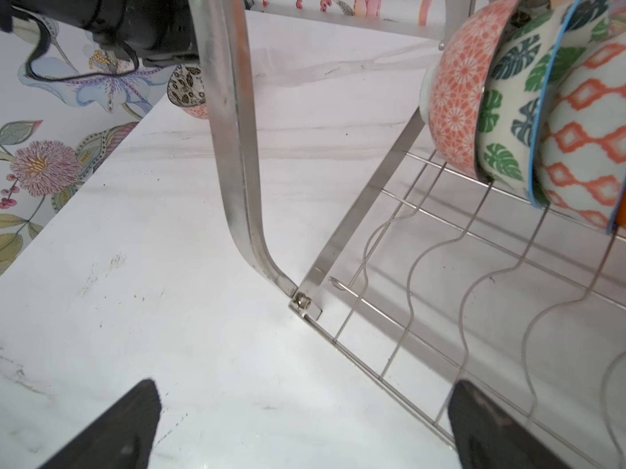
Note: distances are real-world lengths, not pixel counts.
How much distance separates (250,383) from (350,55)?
39.4 cm

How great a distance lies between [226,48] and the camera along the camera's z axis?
0.308 ft

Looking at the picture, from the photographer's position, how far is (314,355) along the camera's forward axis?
259mm

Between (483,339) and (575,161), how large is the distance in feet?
0.43

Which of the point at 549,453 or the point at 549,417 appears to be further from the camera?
the point at 549,417

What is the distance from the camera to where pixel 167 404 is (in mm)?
277

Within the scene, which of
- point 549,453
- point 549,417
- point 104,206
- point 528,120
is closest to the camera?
point 549,453

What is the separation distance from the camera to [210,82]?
0.11 meters

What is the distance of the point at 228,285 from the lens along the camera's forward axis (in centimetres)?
31.1

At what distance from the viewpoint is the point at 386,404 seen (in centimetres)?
23.2

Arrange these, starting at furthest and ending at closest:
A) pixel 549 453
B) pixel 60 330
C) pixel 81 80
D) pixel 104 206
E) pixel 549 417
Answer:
pixel 81 80 → pixel 104 206 → pixel 60 330 → pixel 549 417 → pixel 549 453

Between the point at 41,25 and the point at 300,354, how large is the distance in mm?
517

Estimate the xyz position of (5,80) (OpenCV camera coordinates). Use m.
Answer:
(-0.423, -0.199, 0.385)

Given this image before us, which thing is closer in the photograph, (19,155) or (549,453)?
(549,453)

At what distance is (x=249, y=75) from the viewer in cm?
10.3

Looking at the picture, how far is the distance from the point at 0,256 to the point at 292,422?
1.800ft

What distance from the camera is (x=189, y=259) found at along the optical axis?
0.34m

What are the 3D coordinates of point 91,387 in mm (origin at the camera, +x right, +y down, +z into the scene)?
(-233, 150, 306)

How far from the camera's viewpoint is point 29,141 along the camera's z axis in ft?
1.41

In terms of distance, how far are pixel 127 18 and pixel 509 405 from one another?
1.230 feet

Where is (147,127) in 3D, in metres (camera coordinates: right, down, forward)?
(-0.272, -0.164, 0.471)

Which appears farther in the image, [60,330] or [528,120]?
[60,330]

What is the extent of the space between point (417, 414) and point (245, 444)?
0.14 metres
